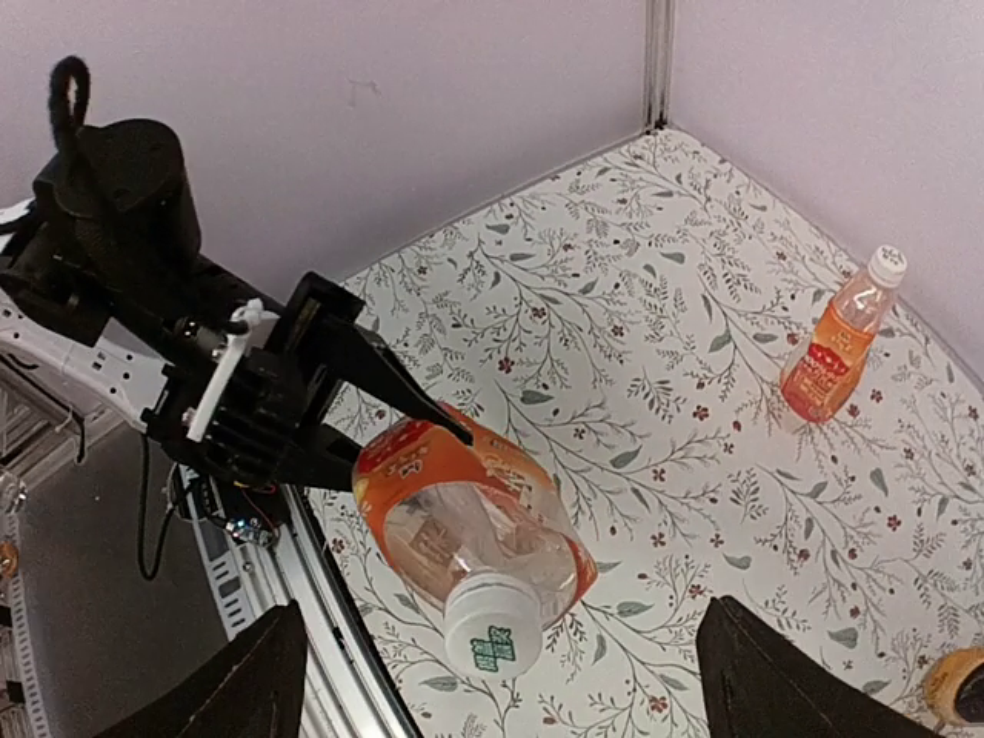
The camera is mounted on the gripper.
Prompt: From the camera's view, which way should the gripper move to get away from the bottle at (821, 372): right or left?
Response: left

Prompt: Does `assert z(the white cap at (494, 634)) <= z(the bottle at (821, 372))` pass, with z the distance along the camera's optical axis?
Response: yes

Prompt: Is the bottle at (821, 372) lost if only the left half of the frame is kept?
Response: yes

